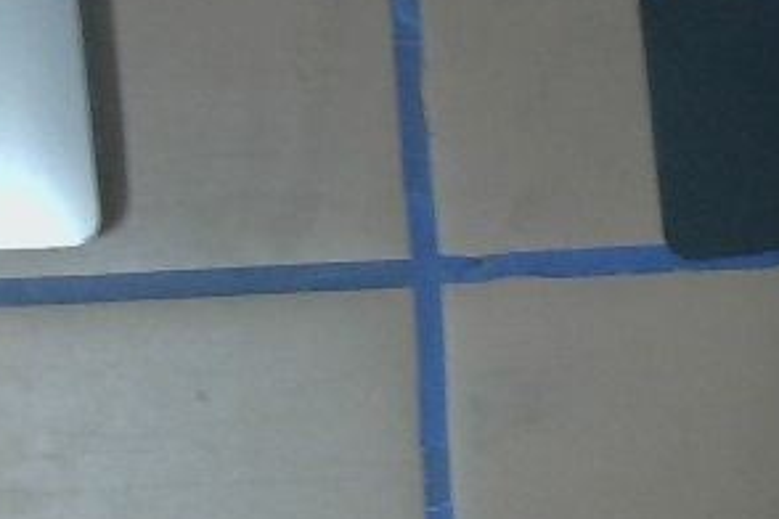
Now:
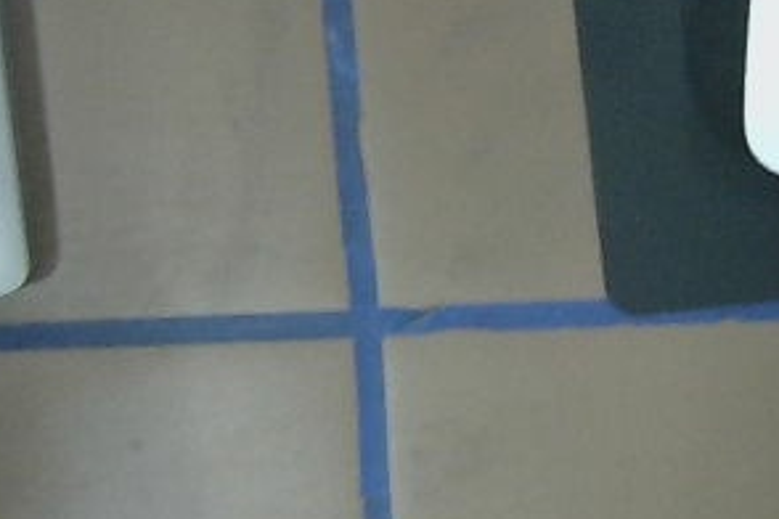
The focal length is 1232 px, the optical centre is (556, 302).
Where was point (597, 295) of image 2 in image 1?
[655, 241]
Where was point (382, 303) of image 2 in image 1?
[443, 251]
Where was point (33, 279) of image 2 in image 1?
[103, 231]
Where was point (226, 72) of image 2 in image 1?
[290, 24]
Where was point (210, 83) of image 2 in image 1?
[275, 35]
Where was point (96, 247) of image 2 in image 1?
[165, 199]
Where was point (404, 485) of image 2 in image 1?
[464, 435]
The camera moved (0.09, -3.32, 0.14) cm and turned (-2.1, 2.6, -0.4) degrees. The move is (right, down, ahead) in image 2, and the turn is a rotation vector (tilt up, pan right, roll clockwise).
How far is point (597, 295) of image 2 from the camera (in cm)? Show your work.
Same point in image 1: (655, 241)
Lens distortion: small
Corrected for the turn = (655, 241) rotated by (2.1, -2.6, 0.4) degrees = (600, 196)
Disparity in y = 196 − 295 = -99 px
Pixels from centre = 196 − 302 = -106 px
Depth = (focal length × move down − pixels from centre × move ahead) / disparity = (1232 × (-3.32) − (-106) × 0.14) / (-99) = (-4090.24 − (-14.84)) / (-99) = -4075.4 / (-99) = 41.2 cm
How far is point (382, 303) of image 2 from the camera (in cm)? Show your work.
Same point in image 1: (443, 251)
Lens distortion: small
Corrected for the turn = (443, 251) rotated by (2.1, -2.6, 0.4) degrees = (387, 204)
Disparity in y = 204 − 303 = -99 px
Pixels from centre = 204 − 302 = -98 px
Depth = (focal length × move down − pixels from centre × move ahead) / disparity = (1232 × (-3.32) − (-98) × 0.14) / (-99) = (-4090.24 − (-13.72)) / (-99) = -4076.52 / (-99) = 41.2 cm
